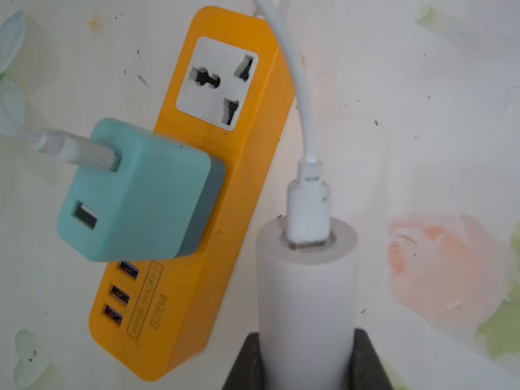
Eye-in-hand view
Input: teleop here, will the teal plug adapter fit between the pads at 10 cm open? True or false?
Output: True
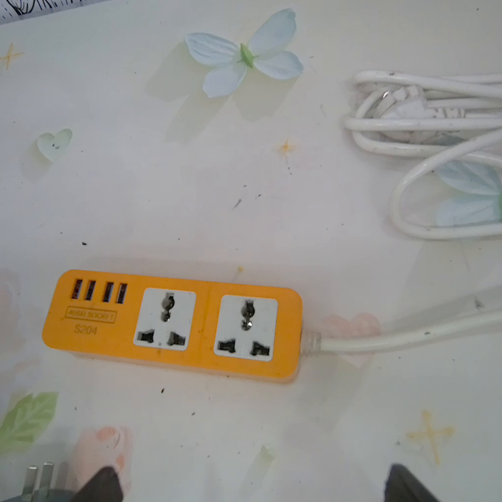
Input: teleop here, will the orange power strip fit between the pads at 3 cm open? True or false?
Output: False
